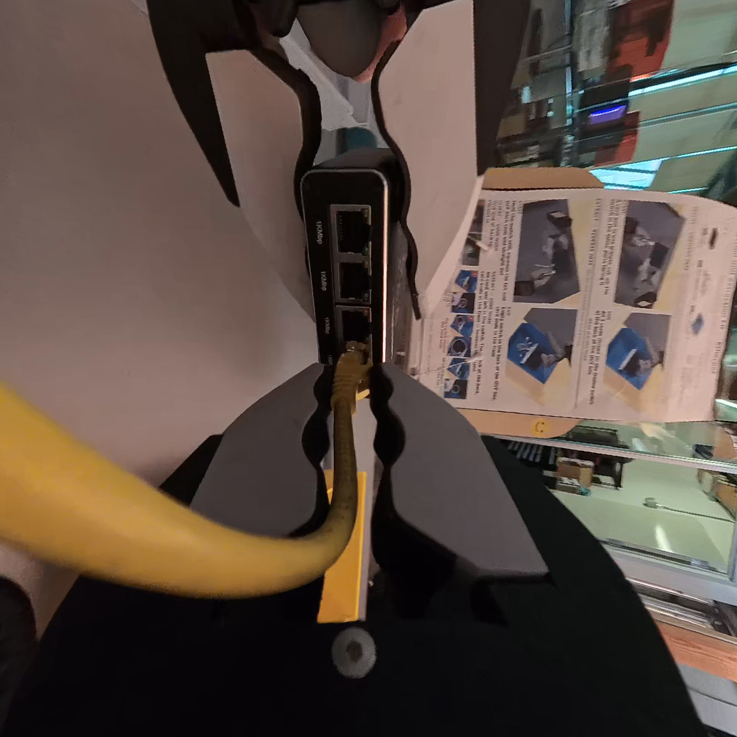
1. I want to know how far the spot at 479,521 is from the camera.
72 millimeters
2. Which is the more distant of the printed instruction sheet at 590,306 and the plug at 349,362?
the printed instruction sheet
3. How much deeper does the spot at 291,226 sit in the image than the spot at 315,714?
91 millimeters
